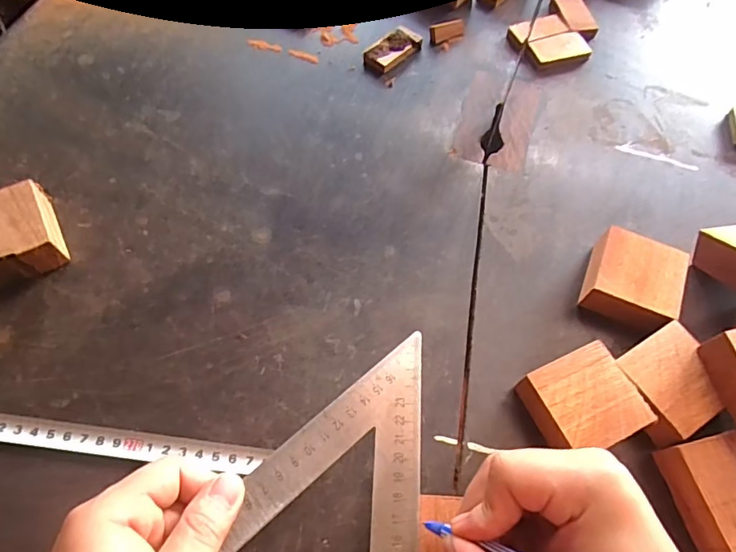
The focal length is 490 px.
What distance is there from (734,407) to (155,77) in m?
0.50

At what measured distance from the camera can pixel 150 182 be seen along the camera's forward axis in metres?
0.38

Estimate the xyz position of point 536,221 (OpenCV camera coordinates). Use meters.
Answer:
(0.131, -0.042, 0.380)

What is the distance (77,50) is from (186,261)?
25.3cm

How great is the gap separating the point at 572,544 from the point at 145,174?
0.37 meters

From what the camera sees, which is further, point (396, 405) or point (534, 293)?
point (534, 293)

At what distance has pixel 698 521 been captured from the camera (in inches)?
10.70

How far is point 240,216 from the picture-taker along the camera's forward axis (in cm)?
37.0

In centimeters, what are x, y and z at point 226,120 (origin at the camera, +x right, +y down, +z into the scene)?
(-12.0, -13.2, 41.5)

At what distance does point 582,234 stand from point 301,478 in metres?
0.27

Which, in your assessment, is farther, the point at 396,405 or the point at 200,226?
the point at 200,226

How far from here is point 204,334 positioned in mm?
325

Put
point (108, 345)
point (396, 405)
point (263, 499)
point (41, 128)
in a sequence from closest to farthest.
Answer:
point (263, 499) < point (396, 405) < point (108, 345) < point (41, 128)

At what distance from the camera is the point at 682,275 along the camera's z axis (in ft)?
1.07

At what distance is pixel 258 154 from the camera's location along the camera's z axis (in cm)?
40.1

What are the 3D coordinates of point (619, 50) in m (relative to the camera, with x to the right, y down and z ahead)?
(0.243, -0.218, 0.473)

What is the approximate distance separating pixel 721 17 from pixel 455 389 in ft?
1.66

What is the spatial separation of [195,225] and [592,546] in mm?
310

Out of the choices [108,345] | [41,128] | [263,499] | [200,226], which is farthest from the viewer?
[41,128]

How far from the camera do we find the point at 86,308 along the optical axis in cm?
32.9

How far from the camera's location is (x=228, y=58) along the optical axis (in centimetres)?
44.8

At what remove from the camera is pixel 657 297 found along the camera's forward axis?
0.32 meters

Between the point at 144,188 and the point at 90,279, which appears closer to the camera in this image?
the point at 90,279
